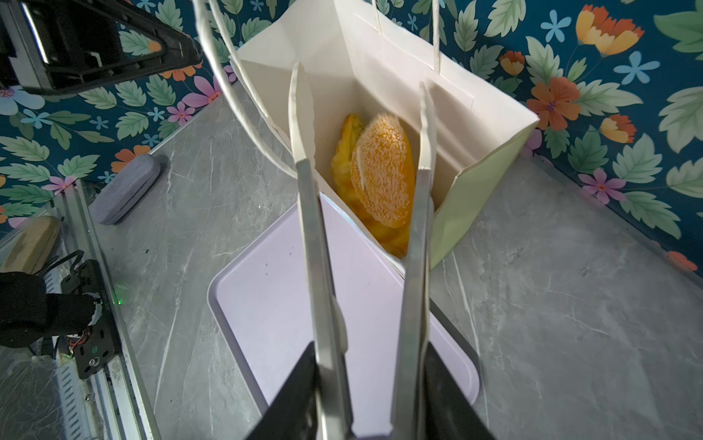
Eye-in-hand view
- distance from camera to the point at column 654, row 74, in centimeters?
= 25.1
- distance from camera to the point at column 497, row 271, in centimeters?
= 36.5
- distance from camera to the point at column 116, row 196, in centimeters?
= 49.9
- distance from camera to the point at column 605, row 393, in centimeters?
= 30.2
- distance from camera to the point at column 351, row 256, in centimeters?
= 40.5
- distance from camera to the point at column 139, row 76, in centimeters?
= 17.6
